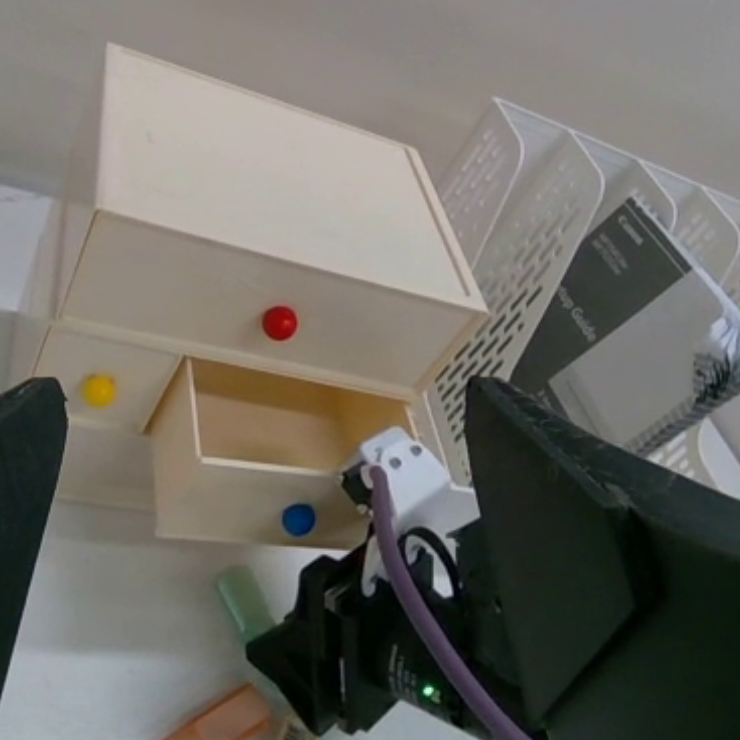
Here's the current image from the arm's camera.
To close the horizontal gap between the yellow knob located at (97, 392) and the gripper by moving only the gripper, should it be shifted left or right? Left.
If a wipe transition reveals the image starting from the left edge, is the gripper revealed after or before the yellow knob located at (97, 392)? After.
